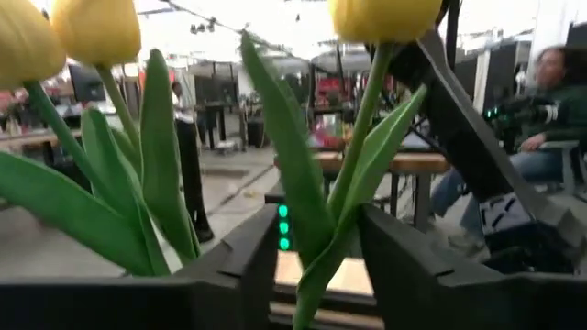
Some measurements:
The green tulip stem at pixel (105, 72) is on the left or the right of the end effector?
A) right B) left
B) left
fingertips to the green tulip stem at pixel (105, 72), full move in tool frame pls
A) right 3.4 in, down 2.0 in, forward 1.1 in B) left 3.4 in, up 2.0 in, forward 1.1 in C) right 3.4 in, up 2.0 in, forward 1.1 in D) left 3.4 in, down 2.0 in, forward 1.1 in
B) left 3.4 in, up 2.0 in, forward 1.1 in
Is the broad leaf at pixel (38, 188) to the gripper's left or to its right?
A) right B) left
B) left
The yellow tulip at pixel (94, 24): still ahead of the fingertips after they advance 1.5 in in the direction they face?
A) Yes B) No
B) No
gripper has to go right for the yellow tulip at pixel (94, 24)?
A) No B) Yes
A) No
